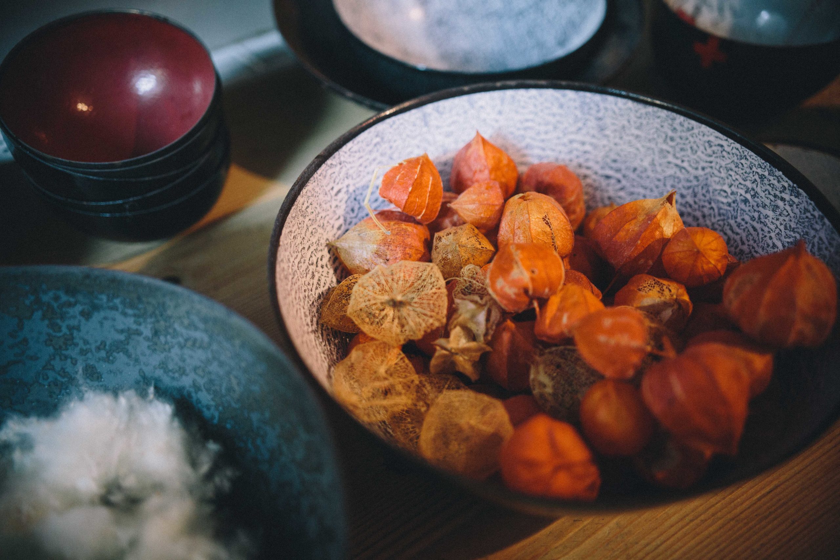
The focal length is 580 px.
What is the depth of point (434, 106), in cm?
33.8
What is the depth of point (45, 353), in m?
0.269
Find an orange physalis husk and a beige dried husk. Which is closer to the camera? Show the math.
Orange physalis husk: pixel (701, 396), depth ≈ 21.5 cm
Beige dried husk: pixel (399, 301), depth ≈ 27.4 cm
Depths: 21.5 < 27.4
Closer: orange physalis husk
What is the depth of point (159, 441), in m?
0.263
